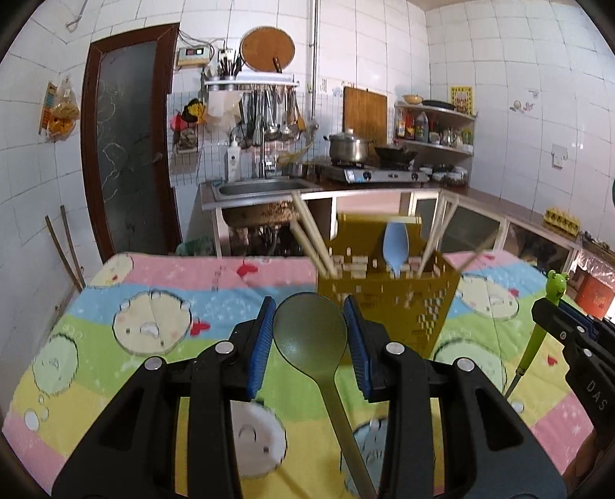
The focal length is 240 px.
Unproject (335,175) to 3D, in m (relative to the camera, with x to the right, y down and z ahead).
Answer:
(0.158, -0.416, 1.296)

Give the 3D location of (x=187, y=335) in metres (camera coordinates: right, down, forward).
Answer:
(-0.165, 0.118, 0.286)

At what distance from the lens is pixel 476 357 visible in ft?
0.805

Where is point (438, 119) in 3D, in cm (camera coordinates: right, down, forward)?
(114.8, -113.4, 164.6)

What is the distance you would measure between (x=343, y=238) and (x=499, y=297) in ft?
1.159

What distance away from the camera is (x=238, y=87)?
1.150m

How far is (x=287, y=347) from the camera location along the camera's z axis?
10.9 centimetres

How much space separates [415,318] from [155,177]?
154.1cm

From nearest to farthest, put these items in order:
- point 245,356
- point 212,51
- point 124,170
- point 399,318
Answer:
point 245,356
point 399,318
point 212,51
point 124,170

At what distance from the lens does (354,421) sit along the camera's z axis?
0.637 ft

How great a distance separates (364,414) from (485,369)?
0.180 metres

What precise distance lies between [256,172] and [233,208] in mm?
506

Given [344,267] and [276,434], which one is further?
[344,267]

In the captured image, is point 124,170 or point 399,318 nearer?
point 399,318

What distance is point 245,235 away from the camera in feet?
4.955

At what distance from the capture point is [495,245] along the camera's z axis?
116.0 centimetres

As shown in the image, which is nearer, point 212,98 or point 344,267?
point 344,267

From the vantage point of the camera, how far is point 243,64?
3.689 ft

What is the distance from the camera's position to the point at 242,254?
1490 mm

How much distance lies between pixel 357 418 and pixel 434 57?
279.9cm

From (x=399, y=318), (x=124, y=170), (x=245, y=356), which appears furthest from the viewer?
(x=124, y=170)

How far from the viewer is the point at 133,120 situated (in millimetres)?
1011

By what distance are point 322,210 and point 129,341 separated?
1.065 metres
